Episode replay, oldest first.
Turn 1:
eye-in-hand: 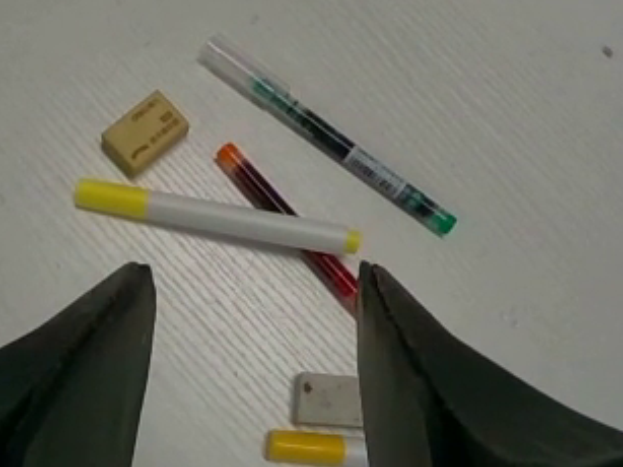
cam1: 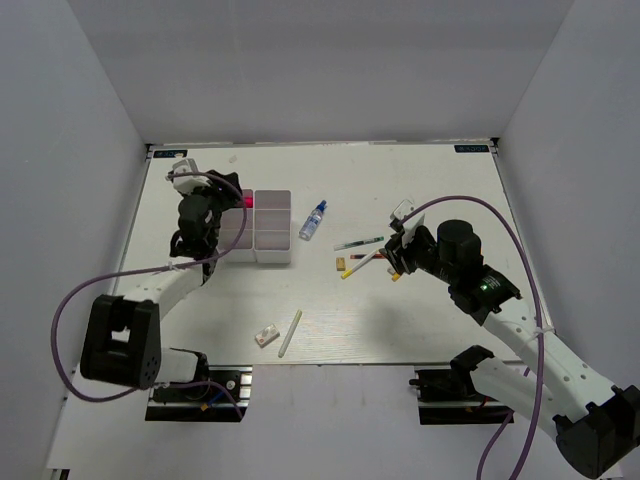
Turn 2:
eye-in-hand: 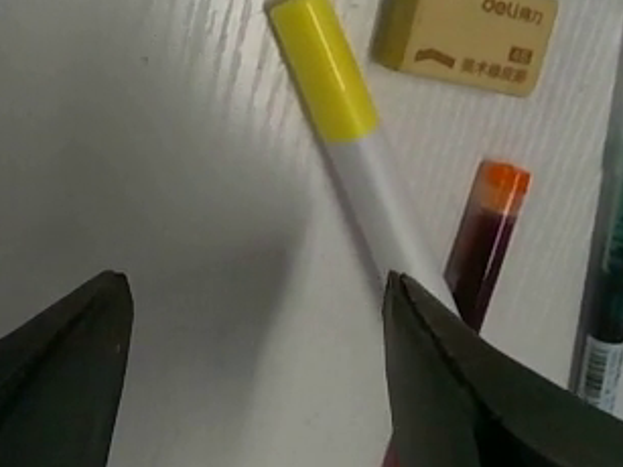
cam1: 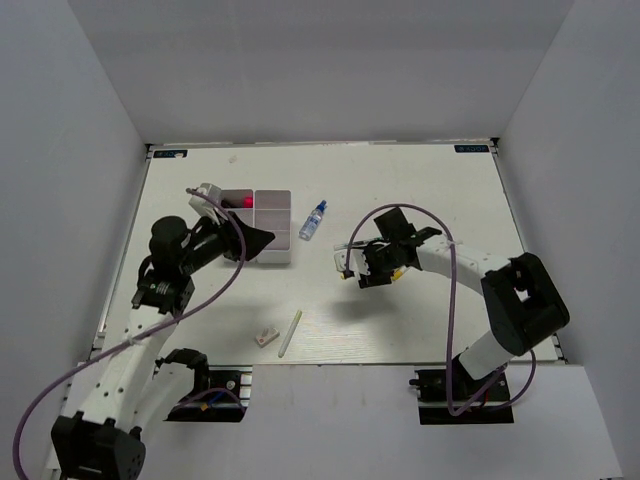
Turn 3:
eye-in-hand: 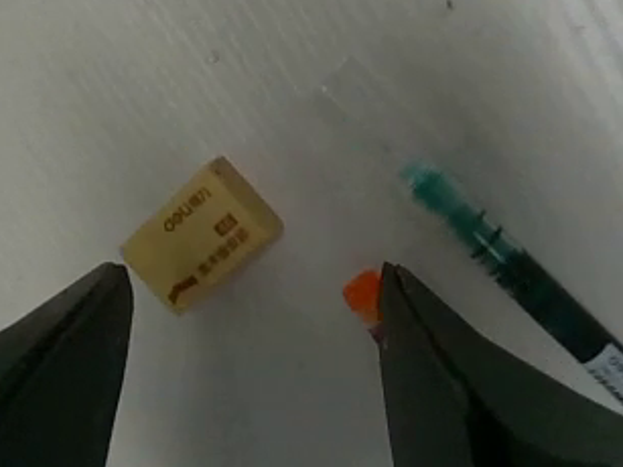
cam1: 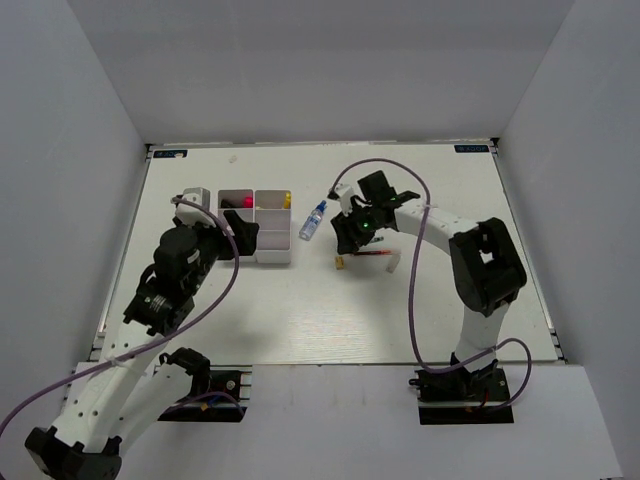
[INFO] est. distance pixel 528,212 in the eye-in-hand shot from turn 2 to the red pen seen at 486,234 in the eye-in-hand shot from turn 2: 0.015 m.
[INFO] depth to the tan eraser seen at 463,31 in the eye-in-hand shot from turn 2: 0.164 m.
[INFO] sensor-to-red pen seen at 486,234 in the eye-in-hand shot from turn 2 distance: 0.190 m.
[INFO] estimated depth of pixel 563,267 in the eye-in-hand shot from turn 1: 0.384 m.
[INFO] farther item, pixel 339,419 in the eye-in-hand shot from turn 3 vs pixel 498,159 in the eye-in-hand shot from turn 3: Pixel 339,419 in the eye-in-hand shot from turn 3.
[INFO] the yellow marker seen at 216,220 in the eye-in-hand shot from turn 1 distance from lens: 0.345 m.
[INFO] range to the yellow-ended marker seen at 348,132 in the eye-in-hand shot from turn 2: 0.166 m.
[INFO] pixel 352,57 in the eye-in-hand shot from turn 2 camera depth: 0.162 m.
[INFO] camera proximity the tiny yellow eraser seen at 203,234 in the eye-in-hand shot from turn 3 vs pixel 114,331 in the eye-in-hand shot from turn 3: Pixel 114,331 in the eye-in-hand shot from turn 3.
